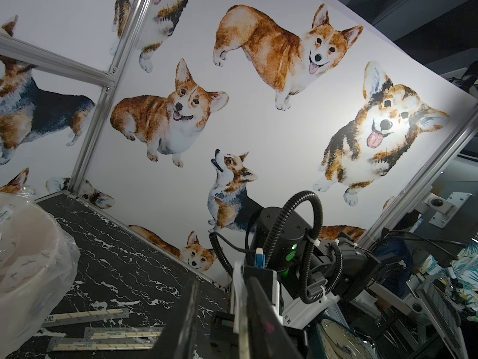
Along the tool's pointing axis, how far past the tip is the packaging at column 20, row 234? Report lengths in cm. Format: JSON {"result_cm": 16.9}
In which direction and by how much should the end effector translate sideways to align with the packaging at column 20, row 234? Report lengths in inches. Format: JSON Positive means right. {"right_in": -12.1}
